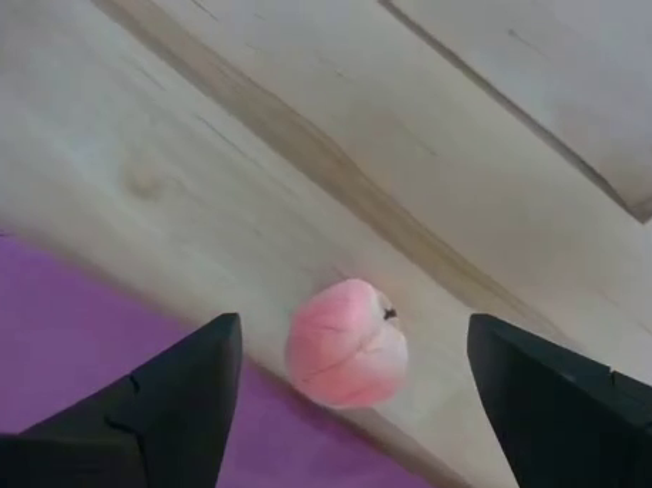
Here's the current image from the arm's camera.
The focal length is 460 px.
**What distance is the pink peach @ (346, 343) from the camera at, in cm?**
About 11.6 cm

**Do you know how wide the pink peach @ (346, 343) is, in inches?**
About 1.3 in

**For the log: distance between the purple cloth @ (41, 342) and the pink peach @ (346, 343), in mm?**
About 105 mm

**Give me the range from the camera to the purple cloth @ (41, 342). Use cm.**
About 15.1 cm

